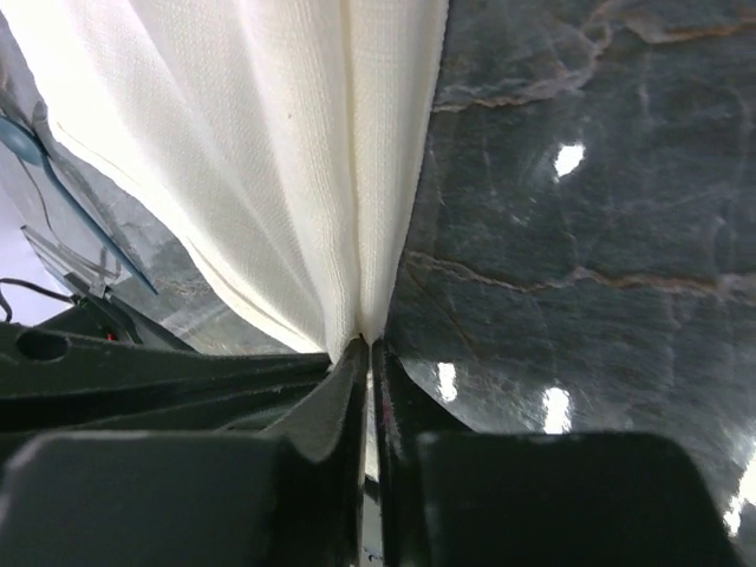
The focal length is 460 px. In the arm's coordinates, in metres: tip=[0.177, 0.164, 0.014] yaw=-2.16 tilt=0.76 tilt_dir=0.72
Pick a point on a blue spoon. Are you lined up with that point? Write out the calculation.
Blue spoon: pixel (19, 141)
Spot straight below the gripper: (369, 349)
Error right in the image ≈ -0.339 m
Error up in the image ≈ -0.017 m (measured in the arm's xy plane; from this camera angle, the point appears above the landing spot)
Image right, in the arm's axes = (cos(yaw), sin(yaw)) = (cos(-2.16), sin(-2.16)) = (-0.556, -0.831)
Image up, in the arm's axes = (-sin(yaw), cos(yaw)) = (0.831, -0.556)
Move = error right × image right + error up × image up = -0.339 × (-0.556, -0.831) + (-0.017) × (0.831, -0.556) = (0.174, 0.291) m
New position = tip + move = (0.177, 0.164) + (0.174, 0.291) = (0.351, 0.455) m
Distance to move = √(0.174² + 0.291²) = 0.339 m
Lined up (within 0.02 m)? 0.339 ≥ 0.02, so no
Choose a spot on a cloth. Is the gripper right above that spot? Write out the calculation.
Cloth: pixel (264, 123)
Spot straight below the gripper: (369, 349)
Error right in the image ≈ -0.051 m
Error up in the image ≈ 0.058 m
Image right, in the arm's axes = (cos(yaw), sin(yaw)) = (cos(-2.16), sin(-2.16)) = (-0.556, -0.831)
Image up, in the arm's axes = (-sin(yaw), cos(yaw)) = (0.831, -0.556)
Move = error right × image right + error up × image up = -0.051 × (-0.556, -0.831) + 0.058 × (0.831, -0.556) = (0.077, 0.010) m
New position = tip + move = (0.177, 0.164) + (0.077, 0.010) = (0.254, 0.174) m
Distance to move = √(0.077² + 0.010²) = 0.078 m
Lined up (within 0.02 m)? 0.078 ≥ 0.02, so no
